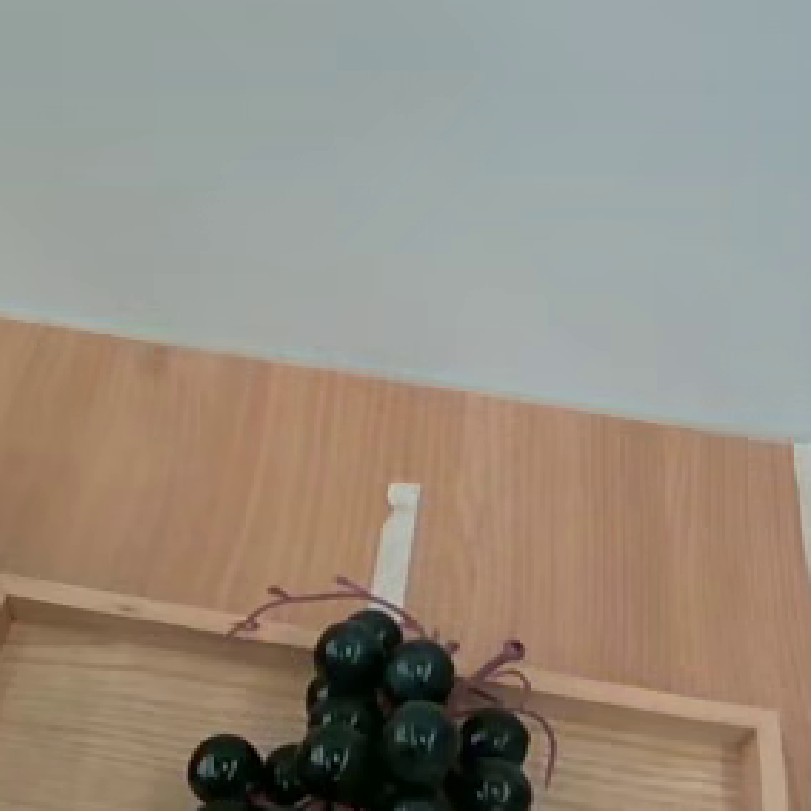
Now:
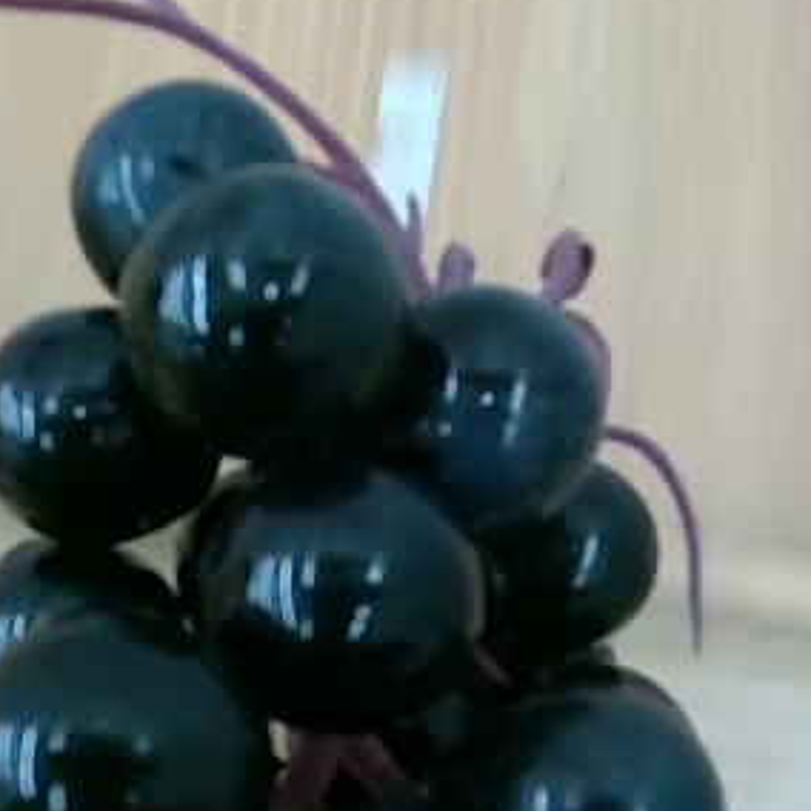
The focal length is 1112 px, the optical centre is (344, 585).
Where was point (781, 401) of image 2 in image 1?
[588, 624]
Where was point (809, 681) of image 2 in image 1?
[602, 738]
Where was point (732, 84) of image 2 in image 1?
[560, 488]
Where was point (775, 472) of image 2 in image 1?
[586, 655]
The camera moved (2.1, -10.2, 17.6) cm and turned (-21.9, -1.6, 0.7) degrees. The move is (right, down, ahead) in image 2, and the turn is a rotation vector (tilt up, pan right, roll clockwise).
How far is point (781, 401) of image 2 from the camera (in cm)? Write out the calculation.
Same point in image 1: (588, 624)
Lens distortion: small
Without the rotation = (588, 624) rotated by (21.9, 1.6, -0.7) degrees = (636, 178)
Shift in y = 178 - 401 = -223 px
Pixels from centre = 178 - 585 = -407 px
Depth = (focal length × move down - pixels from centre × move ahead) / shift = (1112 × (-10.2) - (-407) × 17.6) / (-223) = (-11342.4 - (-7163.2)) / (-223) = -4179.2 / (-223) = 18.7 cm
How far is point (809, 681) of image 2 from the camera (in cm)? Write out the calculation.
Same point in image 1: (602, 738)
Lens distortion: small
Without the rotation = (602, 738) rotated by (21.9, 1.6, -0.7) degrees = (641, 302)
Shift in y = 302 - 681 = -379 px
Pixels from centre = 302 - 585 = -283 px
Depth = (focal length × move down - pixels from centre × move ahead) / shift = (1112 × (-10.2) - (-283) × 17.6) / (-379) = (-11342.4 - (-4980.8)) / (-379) = -6361.6 / (-379) = 16.8 cm
